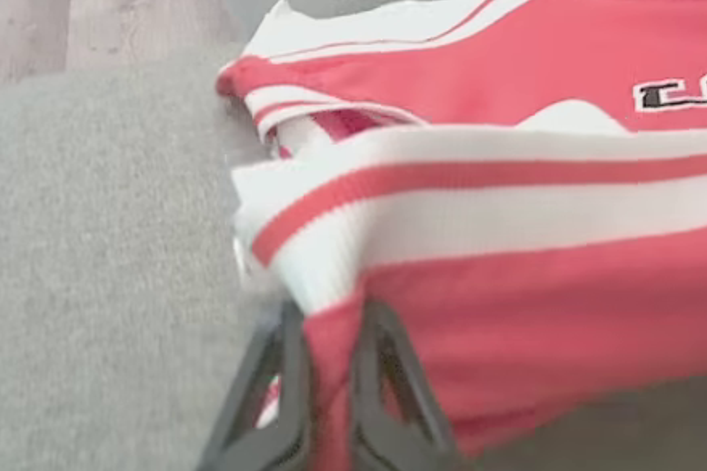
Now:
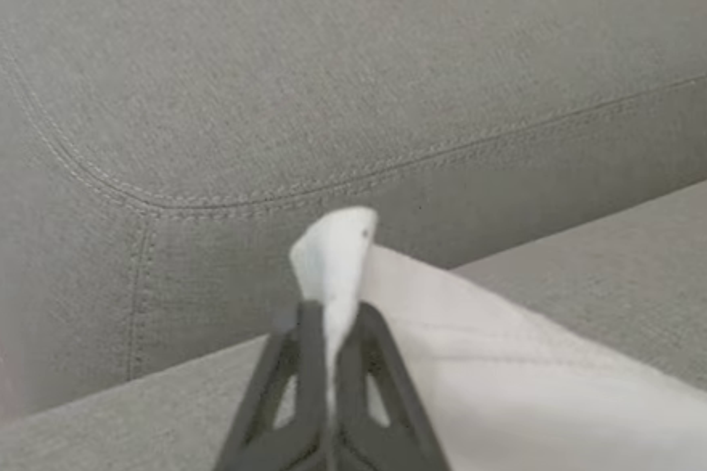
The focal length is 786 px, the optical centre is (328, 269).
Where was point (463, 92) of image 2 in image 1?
out of view
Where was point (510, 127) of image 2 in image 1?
out of view
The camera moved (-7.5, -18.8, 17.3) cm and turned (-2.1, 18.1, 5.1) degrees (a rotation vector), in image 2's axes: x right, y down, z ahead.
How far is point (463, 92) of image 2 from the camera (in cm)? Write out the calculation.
Match in image 1: out of view, so can't triangulate
Depth by eye ≈ 40.2 cm
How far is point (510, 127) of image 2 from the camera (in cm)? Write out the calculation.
Match in image 1: out of view, so can't triangulate
Depth by eye ≈ 40.4 cm
